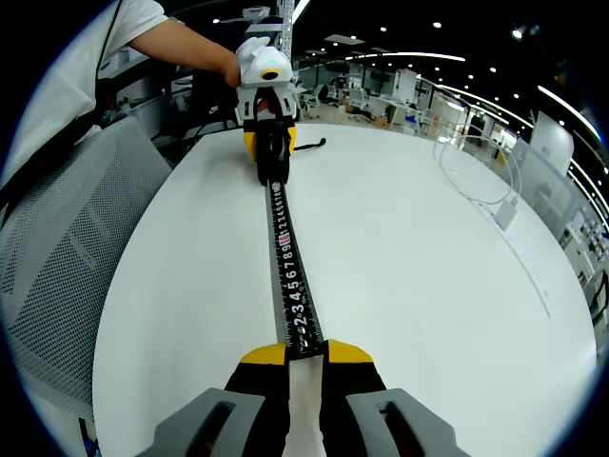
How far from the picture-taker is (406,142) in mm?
522

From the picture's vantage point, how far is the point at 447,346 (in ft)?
0.41

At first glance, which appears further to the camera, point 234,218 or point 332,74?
point 332,74

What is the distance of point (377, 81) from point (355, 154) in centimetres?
569.8

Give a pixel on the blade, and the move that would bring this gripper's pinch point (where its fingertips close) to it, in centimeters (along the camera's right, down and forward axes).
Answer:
(289, 276), offset (-1.8, -3.5, 2.9)

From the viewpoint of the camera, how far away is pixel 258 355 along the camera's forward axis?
8.5cm

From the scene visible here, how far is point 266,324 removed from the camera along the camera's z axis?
0.14m

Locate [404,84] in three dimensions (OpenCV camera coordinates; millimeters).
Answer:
(2535, -4121, 3590)

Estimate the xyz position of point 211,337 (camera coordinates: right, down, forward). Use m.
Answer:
(-0.071, 0.070, 0.125)

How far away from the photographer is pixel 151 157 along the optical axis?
0.27 meters

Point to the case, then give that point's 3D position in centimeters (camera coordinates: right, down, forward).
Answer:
[270, 151], at (-4.9, -11.9, 24.5)

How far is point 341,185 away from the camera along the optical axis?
28.1 centimetres

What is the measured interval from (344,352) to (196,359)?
0.10 metres

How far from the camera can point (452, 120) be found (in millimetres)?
3474

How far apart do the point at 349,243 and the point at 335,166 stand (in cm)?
18.3

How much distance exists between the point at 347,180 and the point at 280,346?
259 mm

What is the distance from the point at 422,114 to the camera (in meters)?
3.68

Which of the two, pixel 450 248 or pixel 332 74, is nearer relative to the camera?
pixel 450 248

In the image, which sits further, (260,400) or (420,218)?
(420,218)
